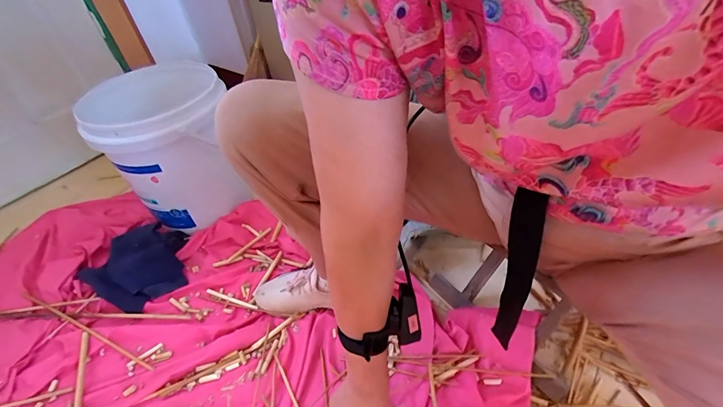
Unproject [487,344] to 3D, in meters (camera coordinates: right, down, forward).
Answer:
(0.210, 0.234, 0.600)

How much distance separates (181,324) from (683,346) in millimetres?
733

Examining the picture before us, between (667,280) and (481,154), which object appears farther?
(667,280)

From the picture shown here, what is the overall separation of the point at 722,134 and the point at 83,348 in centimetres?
90.3

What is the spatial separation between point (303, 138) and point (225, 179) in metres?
0.461

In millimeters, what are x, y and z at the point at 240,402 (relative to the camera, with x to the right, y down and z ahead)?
(-200, 329, 593)

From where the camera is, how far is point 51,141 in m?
1.000

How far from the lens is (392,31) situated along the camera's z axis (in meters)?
0.203

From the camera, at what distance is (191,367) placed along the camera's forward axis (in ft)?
2.066

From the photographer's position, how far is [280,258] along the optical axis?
2.585 ft

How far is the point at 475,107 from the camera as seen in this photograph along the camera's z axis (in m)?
0.241

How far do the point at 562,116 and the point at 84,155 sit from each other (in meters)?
1.428

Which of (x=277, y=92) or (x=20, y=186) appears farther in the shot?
(x=20, y=186)

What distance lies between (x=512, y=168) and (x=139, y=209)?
0.942m

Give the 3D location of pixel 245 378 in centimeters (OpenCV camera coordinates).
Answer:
(-20.1, 30.4, 62.2)

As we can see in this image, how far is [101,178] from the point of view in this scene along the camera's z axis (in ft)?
3.395

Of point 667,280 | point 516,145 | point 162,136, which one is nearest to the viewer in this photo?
point 516,145

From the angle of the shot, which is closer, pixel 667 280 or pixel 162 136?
pixel 667 280

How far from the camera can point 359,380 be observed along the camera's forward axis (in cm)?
44.4

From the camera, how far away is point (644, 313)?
0.310 m

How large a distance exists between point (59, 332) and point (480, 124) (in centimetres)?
86.6

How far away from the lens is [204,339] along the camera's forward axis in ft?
2.188

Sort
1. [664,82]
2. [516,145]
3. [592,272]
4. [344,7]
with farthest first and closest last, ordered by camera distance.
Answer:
[592,272], [516,145], [344,7], [664,82]
